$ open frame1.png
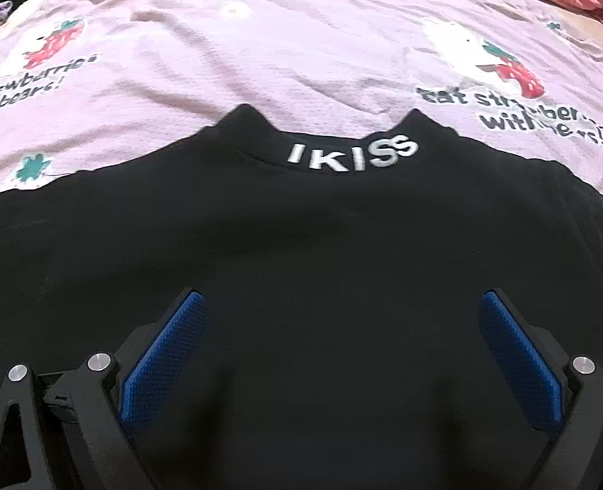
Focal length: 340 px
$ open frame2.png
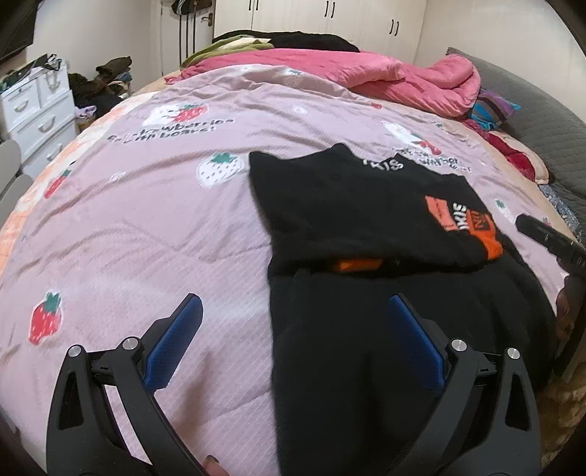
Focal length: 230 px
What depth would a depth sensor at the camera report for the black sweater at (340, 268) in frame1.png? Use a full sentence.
The range from the camera to the black sweater at (340, 268) in frame1.png is 17.1 cm.
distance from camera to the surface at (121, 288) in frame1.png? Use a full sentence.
Along the camera's viewing axis, the surface at (121, 288) in frame1.png is 15.3 cm out.
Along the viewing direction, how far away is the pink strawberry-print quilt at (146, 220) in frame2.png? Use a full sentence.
The estimated depth of the pink strawberry-print quilt at (146, 220) in frame2.png from the camera is 20.7 cm.
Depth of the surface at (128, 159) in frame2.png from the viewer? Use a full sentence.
The camera sees the surface at (128, 159) in frame2.png at a depth of 27.1 cm.
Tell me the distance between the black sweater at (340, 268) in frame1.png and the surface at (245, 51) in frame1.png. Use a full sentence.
The Euclidean distance from the black sweater at (340, 268) in frame1.png to the surface at (245, 51) in frame1.png measures 21.6 cm.
